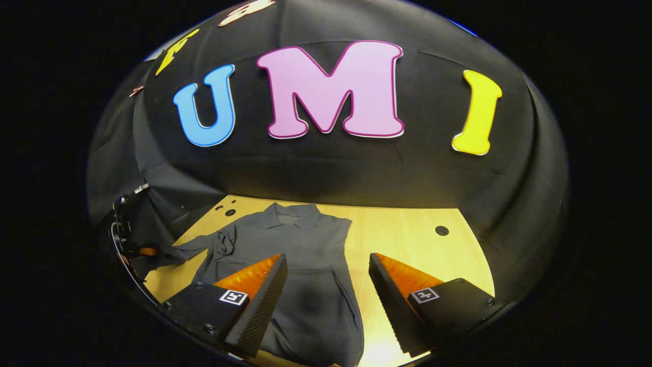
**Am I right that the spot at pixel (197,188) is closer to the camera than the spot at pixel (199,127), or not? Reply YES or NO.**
NO

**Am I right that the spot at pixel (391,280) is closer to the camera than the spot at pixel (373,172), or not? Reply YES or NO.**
YES

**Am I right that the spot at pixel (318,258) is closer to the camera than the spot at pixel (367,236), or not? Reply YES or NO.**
YES

